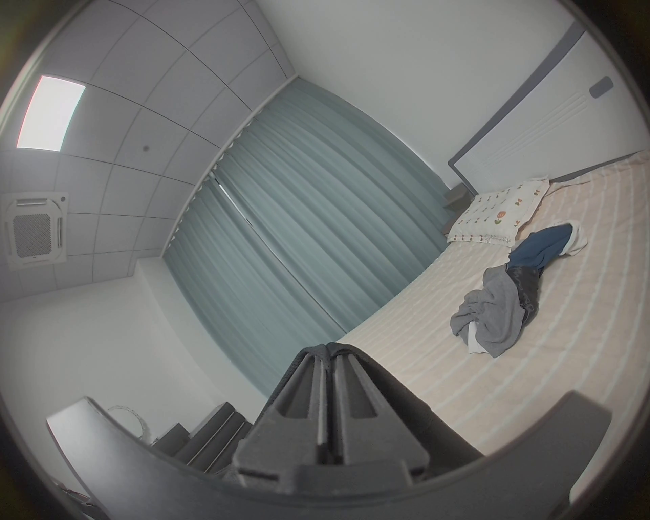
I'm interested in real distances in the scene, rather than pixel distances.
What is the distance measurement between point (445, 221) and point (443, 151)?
24.75 inches

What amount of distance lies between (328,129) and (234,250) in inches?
65.98

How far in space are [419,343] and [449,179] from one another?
1435 mm

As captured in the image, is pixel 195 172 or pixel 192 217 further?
pixel 192 217

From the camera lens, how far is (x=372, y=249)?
1566 millimetres

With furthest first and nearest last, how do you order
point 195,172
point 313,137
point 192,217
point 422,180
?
point 192,217, point 195,172, point 313,137, point 422,180

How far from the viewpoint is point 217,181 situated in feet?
6.214

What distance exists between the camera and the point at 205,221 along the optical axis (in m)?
1.976

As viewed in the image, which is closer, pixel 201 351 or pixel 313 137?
pixel 313 137

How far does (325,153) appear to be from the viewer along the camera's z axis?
1581 mm

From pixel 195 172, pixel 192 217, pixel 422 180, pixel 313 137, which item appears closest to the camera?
pixel 422 180

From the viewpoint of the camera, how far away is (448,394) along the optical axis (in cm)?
33.1

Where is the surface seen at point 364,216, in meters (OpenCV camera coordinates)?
(0.363, -0.402, 1.558)

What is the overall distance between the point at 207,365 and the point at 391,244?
8.582 ft

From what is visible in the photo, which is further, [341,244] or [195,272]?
[195,272]

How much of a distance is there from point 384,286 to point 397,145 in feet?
4.486

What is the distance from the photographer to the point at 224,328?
6.678ft

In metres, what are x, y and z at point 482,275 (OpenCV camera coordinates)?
(0.677, 0.063, 0.592)

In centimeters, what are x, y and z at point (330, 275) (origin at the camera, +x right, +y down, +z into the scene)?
(5.5, 14.3, 167.3)

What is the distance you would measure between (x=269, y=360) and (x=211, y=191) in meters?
2.252

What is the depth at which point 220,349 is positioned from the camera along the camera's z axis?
208.0 centimetres

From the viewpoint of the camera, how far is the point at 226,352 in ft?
6.799

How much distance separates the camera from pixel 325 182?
1.605 m
